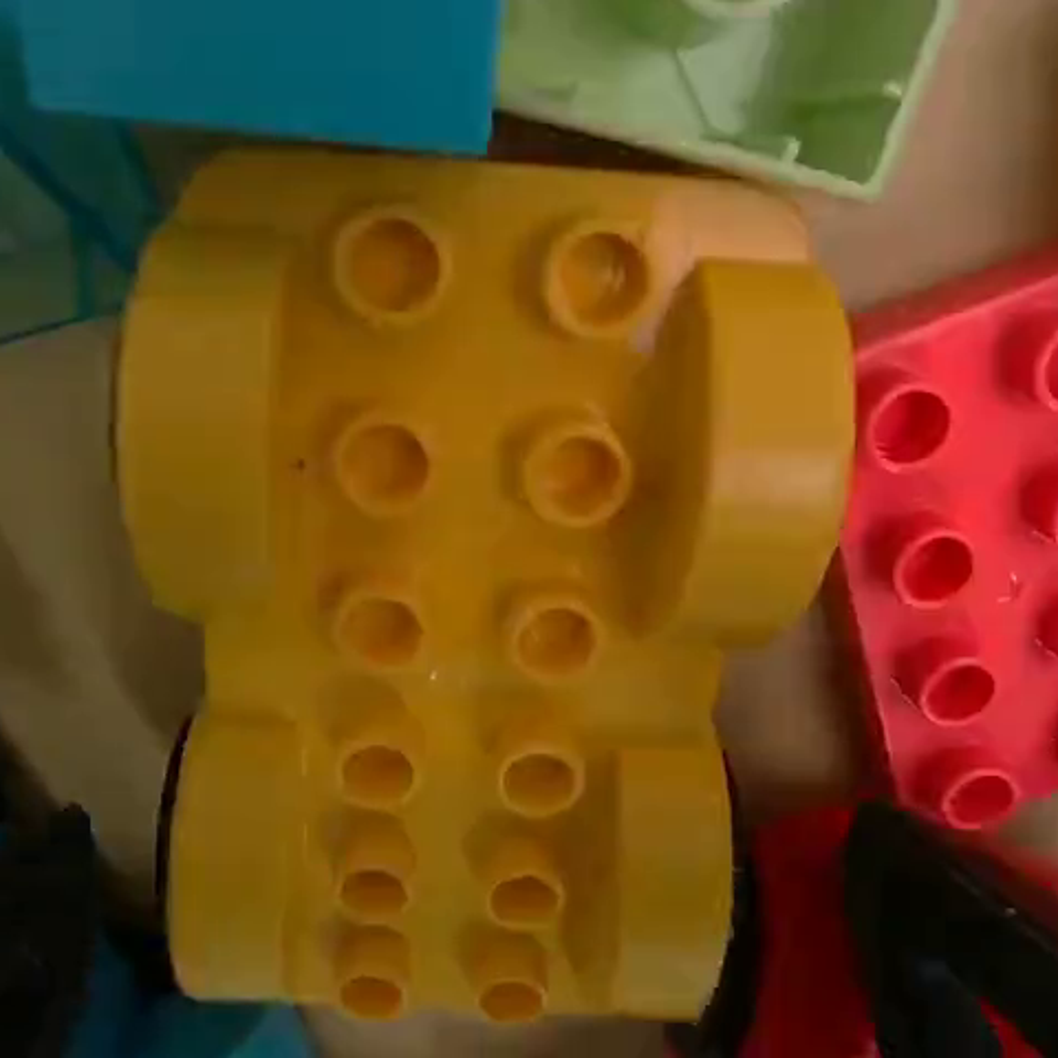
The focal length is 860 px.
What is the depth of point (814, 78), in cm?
7.3
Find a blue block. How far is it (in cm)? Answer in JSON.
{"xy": [265, 67], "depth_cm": 5.7}
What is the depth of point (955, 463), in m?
0.088
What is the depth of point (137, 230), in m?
0.083
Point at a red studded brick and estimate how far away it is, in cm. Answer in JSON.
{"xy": [1012, 543], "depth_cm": 9.2}
